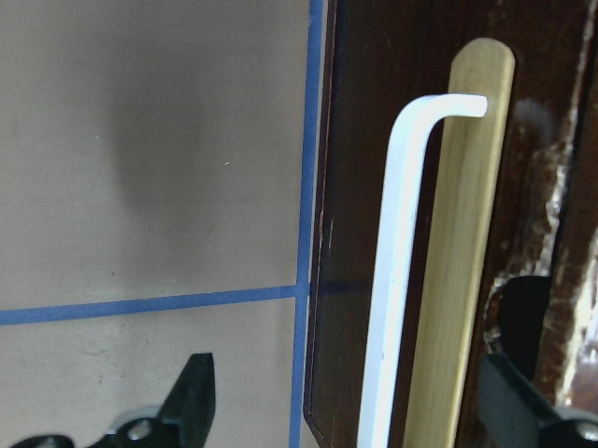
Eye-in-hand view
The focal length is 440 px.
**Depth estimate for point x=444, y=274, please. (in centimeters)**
17.5 centimeters

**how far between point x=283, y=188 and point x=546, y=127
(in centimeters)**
20.2 centimeters

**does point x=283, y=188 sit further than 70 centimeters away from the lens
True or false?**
false

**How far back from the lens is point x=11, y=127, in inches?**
9.9 inches

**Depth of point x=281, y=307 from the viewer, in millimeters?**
338 millimeters

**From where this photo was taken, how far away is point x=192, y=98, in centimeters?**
28.1 centimeters

